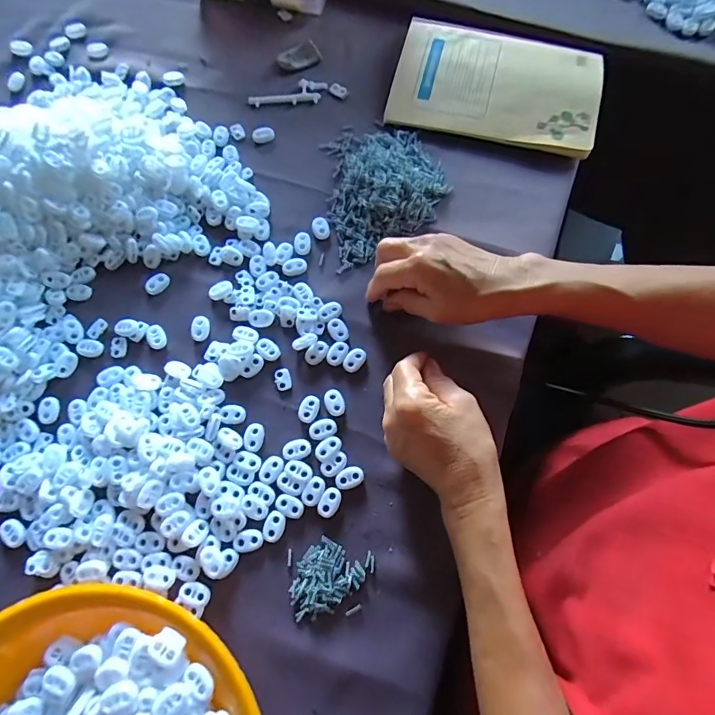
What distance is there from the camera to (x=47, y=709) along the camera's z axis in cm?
28.9

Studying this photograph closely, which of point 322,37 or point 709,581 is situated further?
point 322,37

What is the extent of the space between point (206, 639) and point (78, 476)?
163 mm

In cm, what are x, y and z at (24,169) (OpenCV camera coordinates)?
(-29.3, -16.5, 38.9)

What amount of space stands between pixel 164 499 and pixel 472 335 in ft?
0.933

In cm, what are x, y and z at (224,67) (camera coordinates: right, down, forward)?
(-15.0, -32.8, 50.2)

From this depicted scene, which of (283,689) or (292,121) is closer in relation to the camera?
(283,689)

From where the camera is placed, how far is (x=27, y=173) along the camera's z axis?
391 mm

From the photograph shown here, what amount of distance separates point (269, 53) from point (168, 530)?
0.503 meters

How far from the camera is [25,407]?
0.373 meters

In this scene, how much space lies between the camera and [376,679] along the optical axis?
30.8 centimetres

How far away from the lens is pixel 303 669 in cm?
31.1

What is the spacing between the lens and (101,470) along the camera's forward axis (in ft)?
1.142

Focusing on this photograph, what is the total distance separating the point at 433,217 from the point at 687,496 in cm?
30.0

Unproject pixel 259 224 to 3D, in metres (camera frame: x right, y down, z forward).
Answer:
(-0.093, -0.126, 0.421)

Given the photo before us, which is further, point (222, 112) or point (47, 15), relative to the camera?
point (47, 15)

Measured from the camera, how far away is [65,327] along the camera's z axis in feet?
1.296

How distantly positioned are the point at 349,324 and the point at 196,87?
33.8 cm

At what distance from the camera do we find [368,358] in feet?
1.251

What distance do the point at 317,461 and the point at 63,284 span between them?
28.7cm

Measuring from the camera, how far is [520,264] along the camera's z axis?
33.7 cm

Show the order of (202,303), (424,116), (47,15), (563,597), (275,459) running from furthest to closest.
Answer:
(47,15), (424,116), (202,303), (275,459), (563,597)

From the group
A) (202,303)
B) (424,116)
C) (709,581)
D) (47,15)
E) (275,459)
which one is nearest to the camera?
(709,581)
